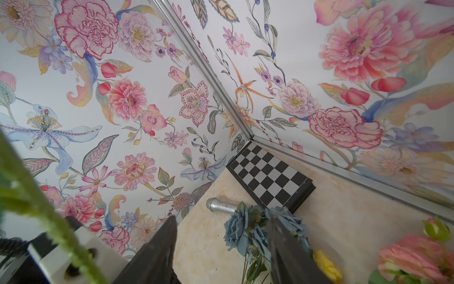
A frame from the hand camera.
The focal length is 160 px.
Would tapping the red bloom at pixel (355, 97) from the left move it closer to the middle of the image?
1) no
2) yes
1
If you tore the picture into two strips with a vertical tear separating the red bloom from the grey metal cylinder at pixel (215, 204), which strip would the grey metal cylinder at pixel (215, 204) be on, the right or left strip?
1) right
2) left
2
In a coordinate system for this image where y increases upward, would the grey metal cylinder at pixel (215, 204) get a lower y value than the red bloom?
1) no
2) yes
2
If depth keying removed only the more distant of the red bloom and the grey metal cylinder at pixel (215, 204), would the grey metal cylinder at pixel (215, 204) stay in the picture?
1) yes
2) no
2
Suppose the gripper picks items starting from the bottom of the frame and working up. Which of the grey metal cylinder at pixel (215, 204) or the red bloom does it pick second?
1) the grey metal cylinder
2) the red bloom
2
If the red bloom were put where the grey metal cylinder at pixel (215, 204) is and the grey metal cylinder at pixel (215, 204) where the red bloom is, would the grey metal cylinder at pixel (215, 204) be moving toward the camera?
1) yes
2) no
1
